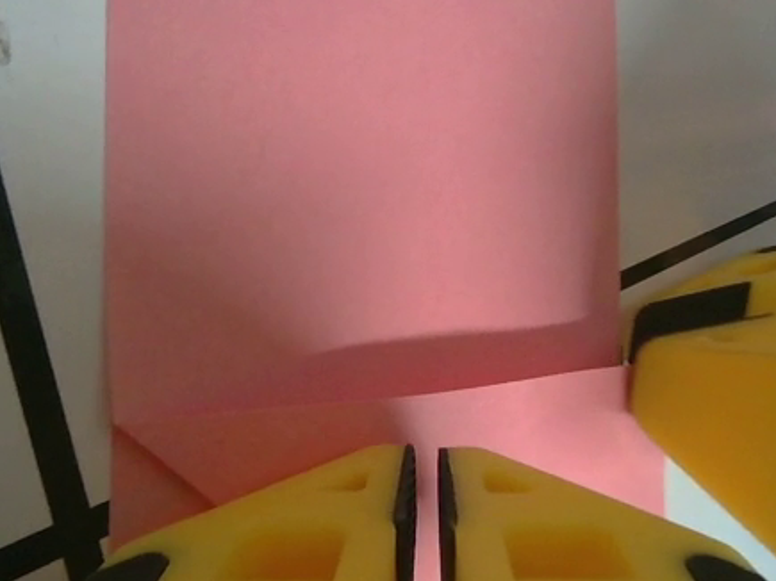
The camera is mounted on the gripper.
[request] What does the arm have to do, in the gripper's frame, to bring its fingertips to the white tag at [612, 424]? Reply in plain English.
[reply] I can't find the white tag in this picture.
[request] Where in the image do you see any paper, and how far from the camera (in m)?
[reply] [352, 111], 0.105 metres
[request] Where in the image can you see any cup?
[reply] I'd need a view that shows the cup, and this one doesn't.
